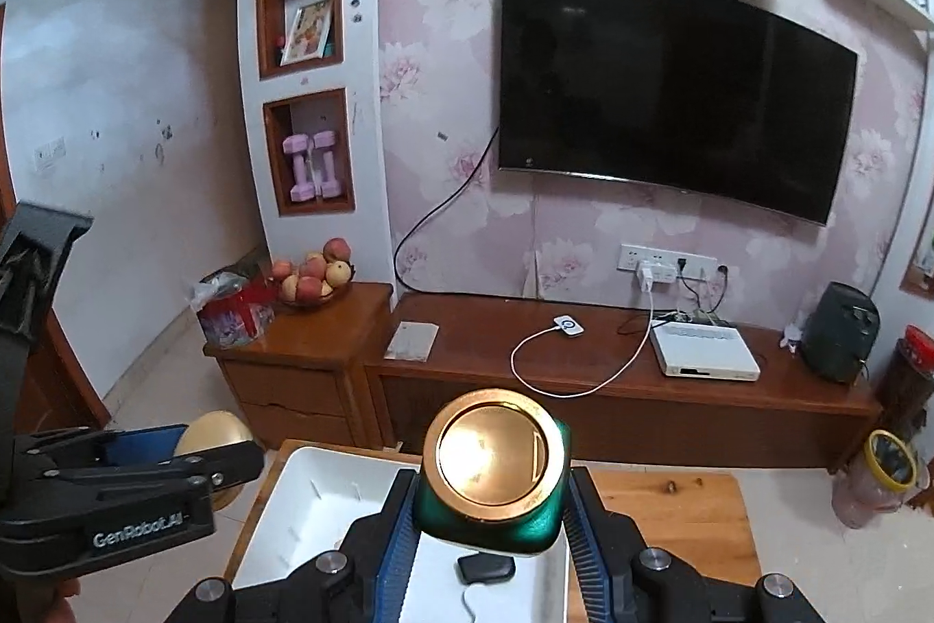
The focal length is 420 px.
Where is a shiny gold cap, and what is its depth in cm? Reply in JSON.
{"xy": [493, 450], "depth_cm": 9.0}
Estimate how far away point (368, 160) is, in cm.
104.7
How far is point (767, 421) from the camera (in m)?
1.102
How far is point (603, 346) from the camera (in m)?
1.211
